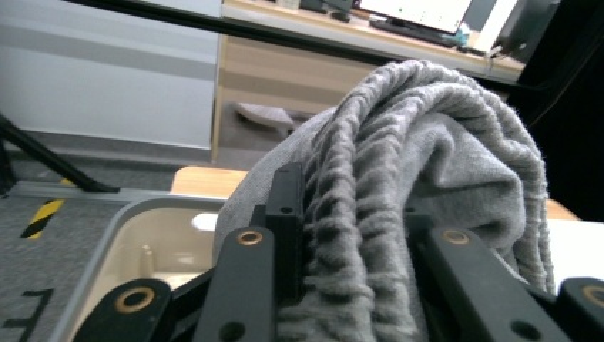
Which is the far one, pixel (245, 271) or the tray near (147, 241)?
the tray near (147, 241)
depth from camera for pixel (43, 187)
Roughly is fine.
approx. 123cm
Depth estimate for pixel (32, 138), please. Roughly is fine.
approx. 111cm
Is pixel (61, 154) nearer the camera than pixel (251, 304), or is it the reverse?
pixel (251, 304)
